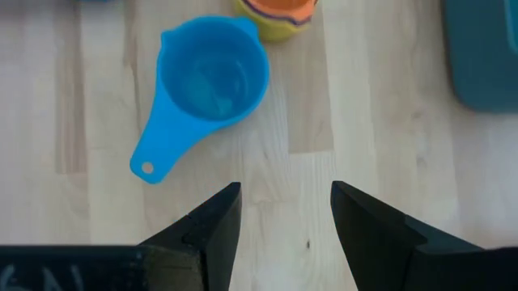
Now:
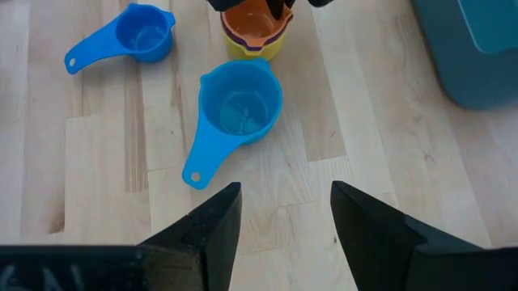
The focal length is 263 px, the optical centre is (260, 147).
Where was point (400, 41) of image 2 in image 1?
[415, 18]
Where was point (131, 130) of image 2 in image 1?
[65, 91]
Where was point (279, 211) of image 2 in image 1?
[249, 209]
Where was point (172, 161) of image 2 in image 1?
[121, 138]
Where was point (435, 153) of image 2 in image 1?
[428, 156]
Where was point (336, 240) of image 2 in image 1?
[309, 244]
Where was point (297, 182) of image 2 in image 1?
[274, 176]
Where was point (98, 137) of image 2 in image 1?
[16, 95]
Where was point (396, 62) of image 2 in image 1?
[406, 44]
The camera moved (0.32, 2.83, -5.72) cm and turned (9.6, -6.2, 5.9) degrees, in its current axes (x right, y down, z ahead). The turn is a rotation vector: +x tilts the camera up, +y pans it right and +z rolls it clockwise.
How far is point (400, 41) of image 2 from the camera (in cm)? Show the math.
Match in image 1: (415, 18)
Lens distortion: small
With the camera's turn undone = (415, 18) rotated by (-9.6, 6.2, -5.9) degrees = (431, 46)
Shift in x = 431 - 400 = 31 px
Pixels from centre = 431 - 260 = 171 px
Depth = (focal length * move right - pixels from centre * move ahead) / shift = (263 * 0.32 - 171 * (-5.72)) / 31 = (84.16 - (-978.12)) / 31 = 1062.28 / 31 = 34.3 cm
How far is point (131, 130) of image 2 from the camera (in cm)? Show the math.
Match in image 1: (65, 91)
Lens distortion: small
With the camera's turn undone = (65, 91) rotated by (-9.6, 6.2, -5.9) degrees = (106, 155)
Shift in x = 106 - 131 = -25 px
Pixels from centre = 106 - 260 = -154 px
Depth = (focal length * move right - pixels from centre * move ahead) / shift = (263 * 0.32 - (-154) * (-5.72)) / (-25) = (84.16 - 880.88) / (-25) = -796.72 / (-25) = 31.9 cm
